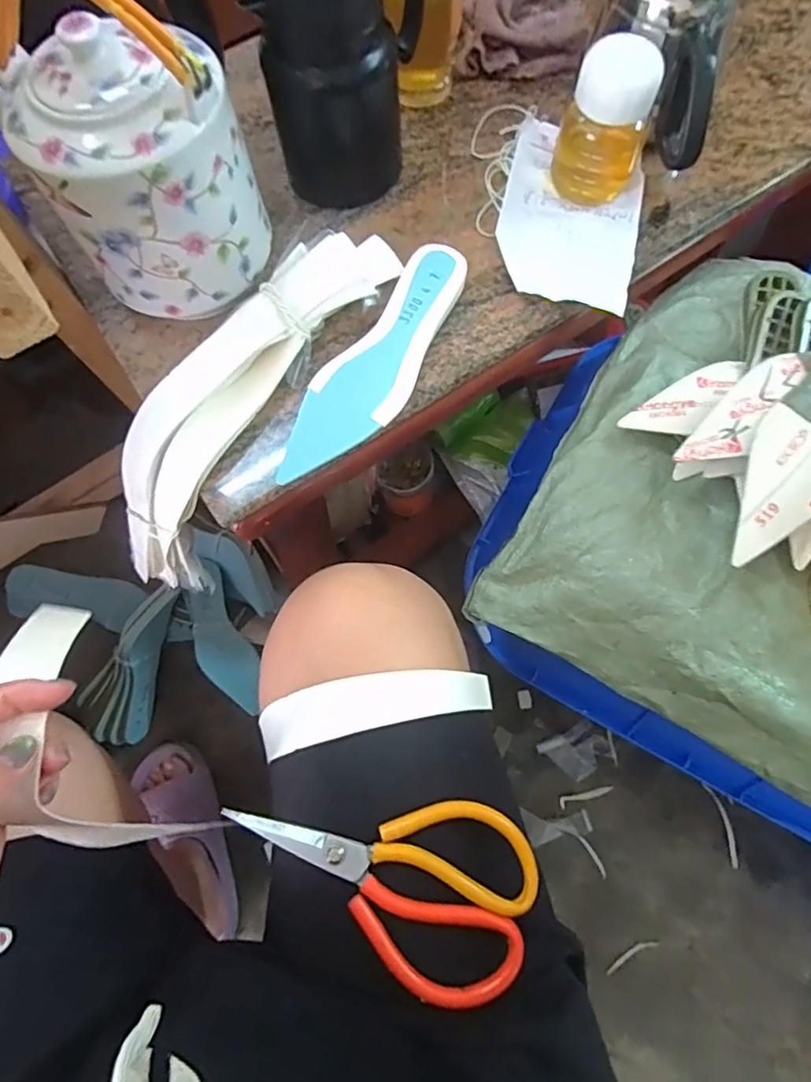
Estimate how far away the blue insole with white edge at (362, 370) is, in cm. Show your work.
Endpoints: (464, 256), (279, 486)
True span: about 24.9 cm
Span in the image = sqrt((464 - 279)^2 + (486 - 256)^2) = 295 px
Focal length: about 570 px
Distance from the camera = focal length * true span / span in the image = 570 * 24.9 / 295 = 48.1 cm
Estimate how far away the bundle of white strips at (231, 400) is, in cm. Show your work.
Endpoints: (344, 233), (136, 569)
True span: about 34.6 cm
Span in the image = sqrt((344 - 136)^2 + (569 - 233)^2) = 395 px
Distance from the camera = focal length * true span / span in the image = 570 * 34.6 / 395 = 49.9 cm
